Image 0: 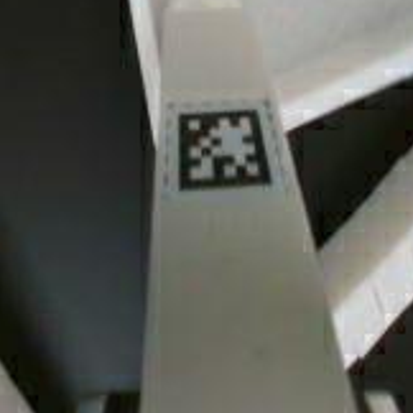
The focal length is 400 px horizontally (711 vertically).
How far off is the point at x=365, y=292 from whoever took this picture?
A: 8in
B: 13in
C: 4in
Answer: A: 8in
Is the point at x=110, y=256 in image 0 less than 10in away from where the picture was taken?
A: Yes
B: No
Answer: A: Yes
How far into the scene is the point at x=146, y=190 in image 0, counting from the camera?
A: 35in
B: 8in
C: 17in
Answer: B: 8in
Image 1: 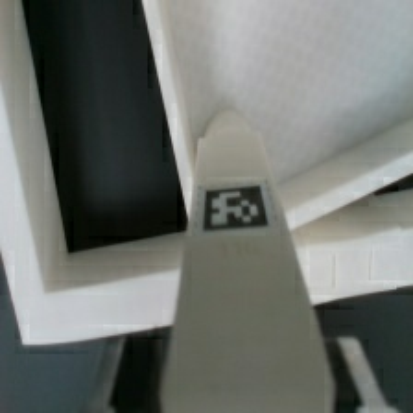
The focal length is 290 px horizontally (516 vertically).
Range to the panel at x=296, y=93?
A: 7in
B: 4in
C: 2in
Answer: A: 7in
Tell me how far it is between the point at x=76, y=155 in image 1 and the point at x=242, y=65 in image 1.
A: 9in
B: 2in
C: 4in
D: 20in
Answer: C: 4in
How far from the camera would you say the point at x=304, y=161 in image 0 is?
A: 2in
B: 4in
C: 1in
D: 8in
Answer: D: 8in
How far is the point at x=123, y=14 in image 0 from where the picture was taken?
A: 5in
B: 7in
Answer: B: 7in
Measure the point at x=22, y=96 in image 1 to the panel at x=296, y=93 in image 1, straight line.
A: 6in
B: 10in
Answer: A: 6in
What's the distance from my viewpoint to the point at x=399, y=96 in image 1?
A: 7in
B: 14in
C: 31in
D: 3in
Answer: A: 7in
